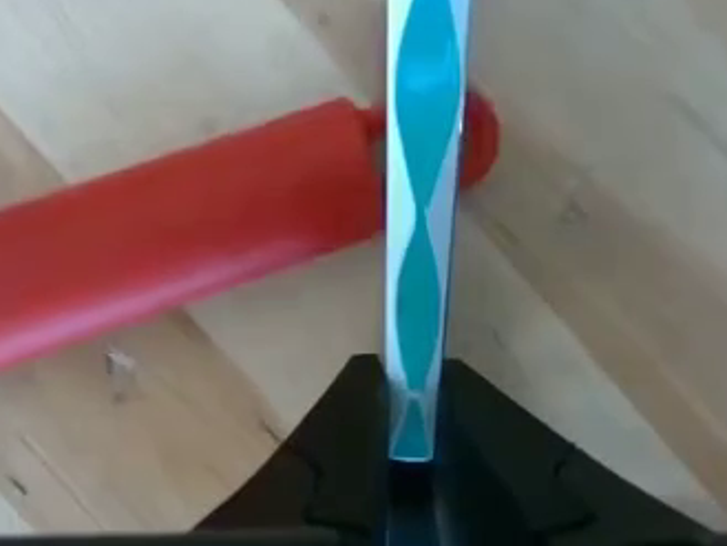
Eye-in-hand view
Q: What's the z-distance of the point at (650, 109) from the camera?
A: 11.4 cm.
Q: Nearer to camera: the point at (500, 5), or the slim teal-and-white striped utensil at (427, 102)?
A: The slim teal-and-white striped utensil at (427, 102).
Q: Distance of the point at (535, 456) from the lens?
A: 7.4 cm.
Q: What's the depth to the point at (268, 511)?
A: 6.2 cm.
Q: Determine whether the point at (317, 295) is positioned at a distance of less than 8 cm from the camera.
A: No.
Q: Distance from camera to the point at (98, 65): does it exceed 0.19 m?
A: No.
